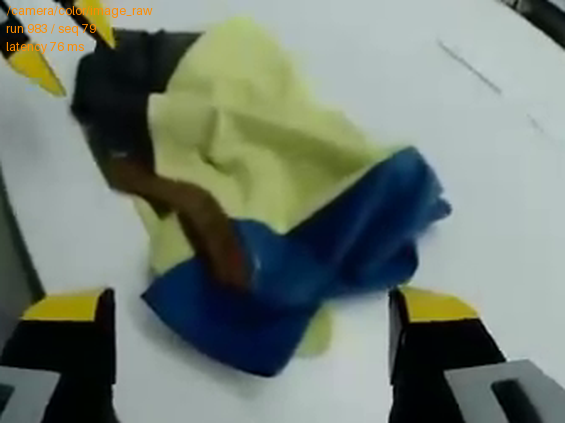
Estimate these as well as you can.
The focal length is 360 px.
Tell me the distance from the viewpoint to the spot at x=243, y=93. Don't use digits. Twenty-nine centimetres
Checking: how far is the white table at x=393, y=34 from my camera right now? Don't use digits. Forty-five centimetres
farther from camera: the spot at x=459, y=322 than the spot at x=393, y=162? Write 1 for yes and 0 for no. 0
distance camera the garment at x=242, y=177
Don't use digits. Twenty-three centimetres
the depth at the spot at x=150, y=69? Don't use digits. Twenty-seven centimetres
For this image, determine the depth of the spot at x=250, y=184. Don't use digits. Twenty-two centimetres
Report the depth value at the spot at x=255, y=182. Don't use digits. Twenty-two centimetres
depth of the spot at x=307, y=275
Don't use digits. Twenty centimetres
